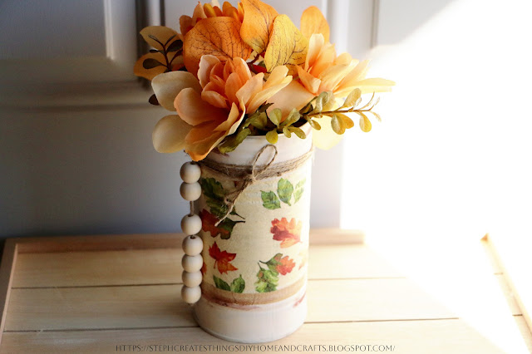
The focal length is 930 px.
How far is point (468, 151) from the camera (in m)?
1.000
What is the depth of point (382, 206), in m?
1.024
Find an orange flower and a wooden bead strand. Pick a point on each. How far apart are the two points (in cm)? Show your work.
Orange flower: pixel (209, 104), depth ≈ 76.3 cm
Wooden bead strand: pixel (191, 238), depth ≈ 83.2 cm
Gap across the image ≈ 11.6 cm
Depth gap = 83.2 - 76.3 = 6.9 cm
Straight-line distance = √(gap across the image² + depth gap²) = √(11.6² + 6.9²) = 13.5 cm
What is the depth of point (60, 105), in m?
0.931
